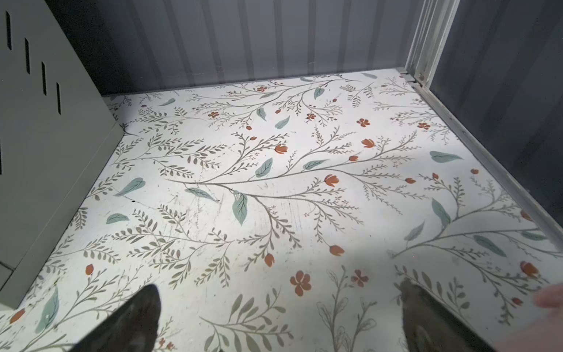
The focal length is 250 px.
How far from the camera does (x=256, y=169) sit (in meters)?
0.282

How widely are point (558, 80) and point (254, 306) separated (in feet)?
1.162

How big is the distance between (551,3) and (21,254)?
533mm

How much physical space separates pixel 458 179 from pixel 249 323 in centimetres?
23.6

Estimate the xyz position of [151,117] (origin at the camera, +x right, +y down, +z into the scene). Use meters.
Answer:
(-0.194, -0.083, 0.365)

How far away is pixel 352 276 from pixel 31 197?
0.904 feet

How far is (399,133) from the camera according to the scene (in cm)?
30.3

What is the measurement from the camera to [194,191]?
0.267 metres

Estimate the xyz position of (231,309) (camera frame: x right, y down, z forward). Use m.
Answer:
(-0.037, 0.092, 0.189)

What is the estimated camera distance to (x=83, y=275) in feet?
0.702

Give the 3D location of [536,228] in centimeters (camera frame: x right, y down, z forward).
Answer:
(22.0, 4.1, 21.3)

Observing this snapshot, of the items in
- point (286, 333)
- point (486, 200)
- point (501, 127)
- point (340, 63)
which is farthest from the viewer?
point (340, 63)

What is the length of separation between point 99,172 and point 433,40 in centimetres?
53.3

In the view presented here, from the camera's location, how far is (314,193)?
0.253 m

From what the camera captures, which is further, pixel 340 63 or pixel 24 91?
pixel 340 63

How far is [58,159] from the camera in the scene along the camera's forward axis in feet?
0.785

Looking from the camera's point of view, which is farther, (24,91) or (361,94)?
(361,94)

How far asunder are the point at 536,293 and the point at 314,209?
0.170 m

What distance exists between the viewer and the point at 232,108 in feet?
1.205

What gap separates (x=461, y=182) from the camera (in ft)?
0.818

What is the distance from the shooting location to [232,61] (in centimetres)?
43.1

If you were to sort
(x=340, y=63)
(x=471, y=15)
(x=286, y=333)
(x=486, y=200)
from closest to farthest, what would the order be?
1. (x=286, y=333)
2. (x=486, y=200)
3. (x=471, y=15)
4. (x=340, y=63)

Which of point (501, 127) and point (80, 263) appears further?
point (501, 127)
